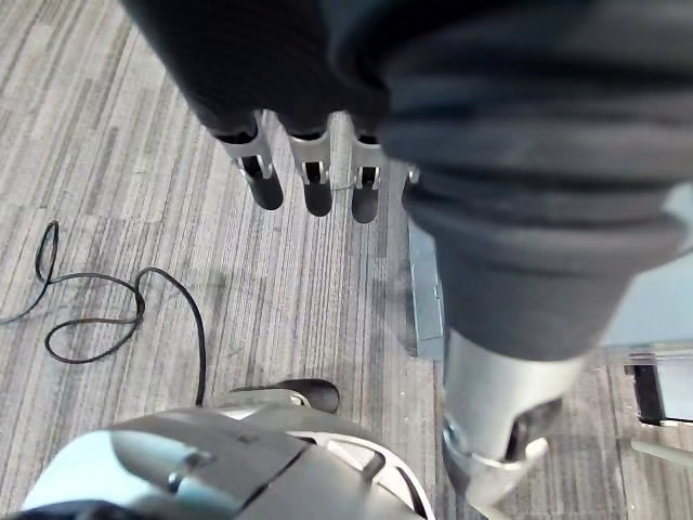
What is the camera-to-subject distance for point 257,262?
623 millimetres

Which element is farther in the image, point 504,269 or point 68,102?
point 68,102

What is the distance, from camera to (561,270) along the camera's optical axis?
56 millimetres

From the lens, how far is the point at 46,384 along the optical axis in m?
0.506

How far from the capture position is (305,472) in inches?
4.47

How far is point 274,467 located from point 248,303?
1.691ft

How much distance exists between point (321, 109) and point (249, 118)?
0.120 ft

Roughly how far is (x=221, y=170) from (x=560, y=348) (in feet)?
2.315

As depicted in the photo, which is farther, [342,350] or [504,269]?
[342,350]

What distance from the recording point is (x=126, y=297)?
56.4 cm

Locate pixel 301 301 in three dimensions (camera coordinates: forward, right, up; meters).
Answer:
(0.620, -0.101, -0.058)

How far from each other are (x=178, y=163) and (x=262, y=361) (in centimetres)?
42.2

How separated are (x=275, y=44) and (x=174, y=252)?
62.4 cm

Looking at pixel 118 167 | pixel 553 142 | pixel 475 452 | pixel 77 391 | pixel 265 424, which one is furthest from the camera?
pixel 118 167

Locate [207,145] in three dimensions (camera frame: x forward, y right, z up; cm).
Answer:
(66.9, -30.1, 25.6)

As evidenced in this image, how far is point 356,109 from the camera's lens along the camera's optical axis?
0.238 feet

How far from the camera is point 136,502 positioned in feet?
0.319

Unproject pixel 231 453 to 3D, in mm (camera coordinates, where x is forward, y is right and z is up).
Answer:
(115, -44, -64)

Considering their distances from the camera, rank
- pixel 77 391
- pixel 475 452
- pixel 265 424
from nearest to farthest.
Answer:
pixel 475 452 < pixel 265 424 < pixel 77 391

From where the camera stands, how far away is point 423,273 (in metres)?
0.628

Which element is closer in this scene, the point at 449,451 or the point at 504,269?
the point at 504,269

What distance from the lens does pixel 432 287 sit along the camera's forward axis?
0.595 meters

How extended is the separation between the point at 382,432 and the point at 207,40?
628mm
